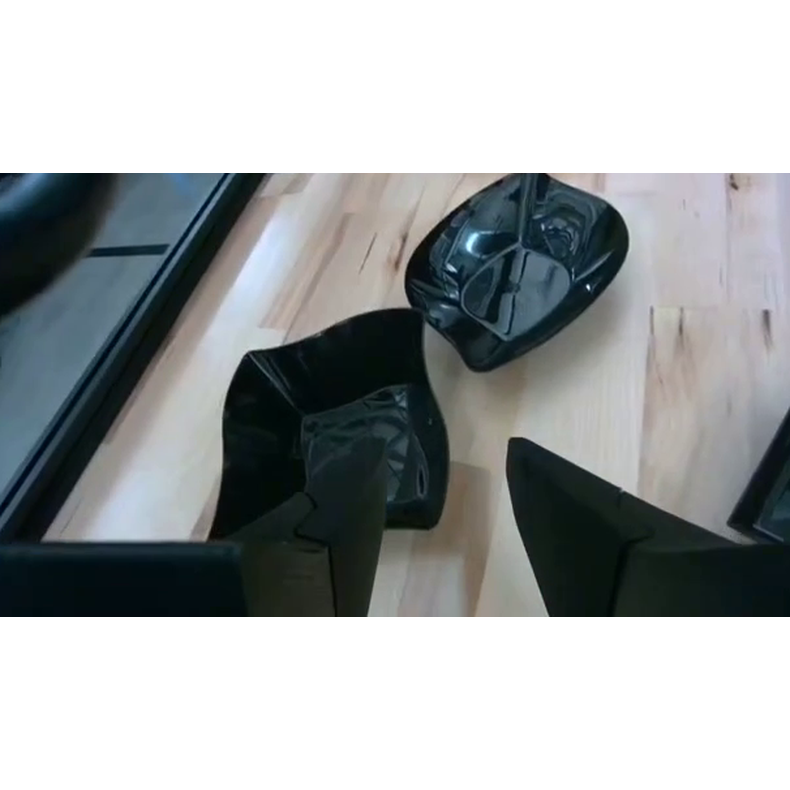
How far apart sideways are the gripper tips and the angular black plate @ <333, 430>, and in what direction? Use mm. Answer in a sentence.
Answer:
It's 45 mm left.
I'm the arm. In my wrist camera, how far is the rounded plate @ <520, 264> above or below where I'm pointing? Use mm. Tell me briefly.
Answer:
43 mm up relative to the gripper axis.
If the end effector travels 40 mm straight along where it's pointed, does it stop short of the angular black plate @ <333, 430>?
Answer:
Yep
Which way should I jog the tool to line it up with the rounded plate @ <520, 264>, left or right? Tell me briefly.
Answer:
Right!
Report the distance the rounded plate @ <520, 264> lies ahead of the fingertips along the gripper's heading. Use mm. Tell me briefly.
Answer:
Approx. 82 mm.
